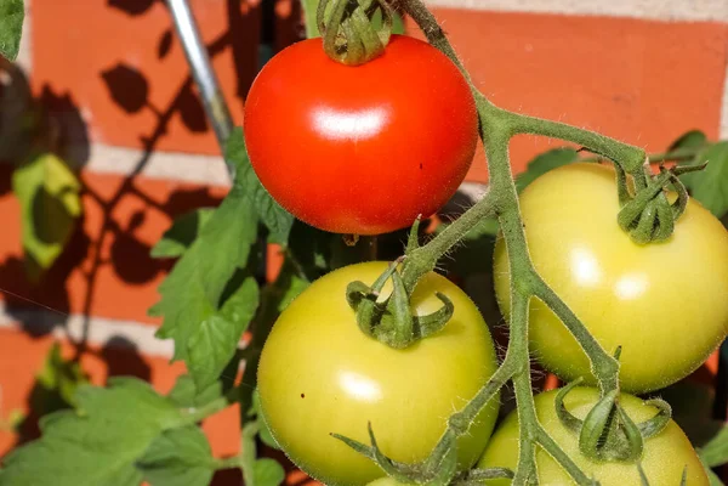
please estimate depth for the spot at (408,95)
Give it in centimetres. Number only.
30.7
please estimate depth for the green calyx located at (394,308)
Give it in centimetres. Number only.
30.9
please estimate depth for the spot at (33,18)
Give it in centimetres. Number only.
56.2
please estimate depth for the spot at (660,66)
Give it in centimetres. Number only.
48.9
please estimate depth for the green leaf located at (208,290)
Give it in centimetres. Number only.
40.2
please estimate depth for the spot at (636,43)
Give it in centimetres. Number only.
48.7
